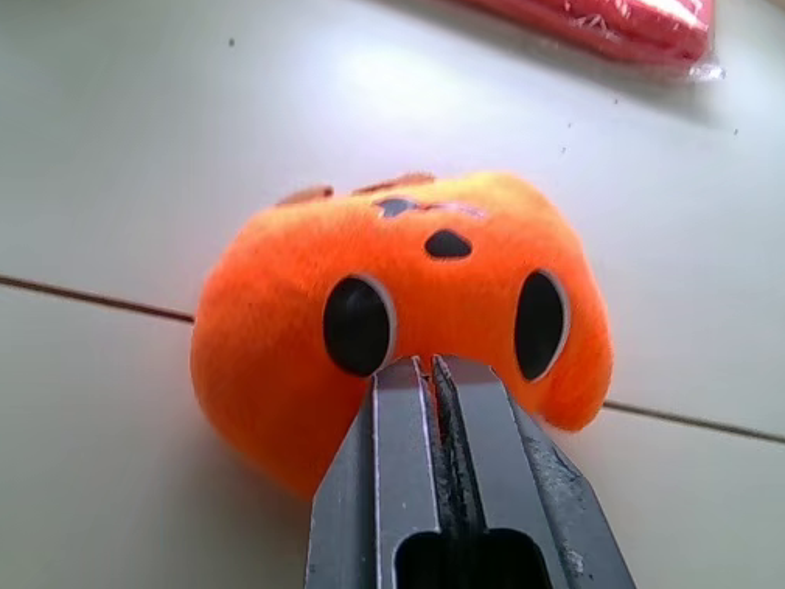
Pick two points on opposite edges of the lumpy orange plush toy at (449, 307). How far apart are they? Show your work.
Real size ≈ 9.0 cm
Edges: (191, 371), (589, 273)
Size in pixels = √((589 − 191)² + (371 − 273)²) = 410 px
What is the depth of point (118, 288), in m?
0.157
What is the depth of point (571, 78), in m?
0.280
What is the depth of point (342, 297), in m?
0.108
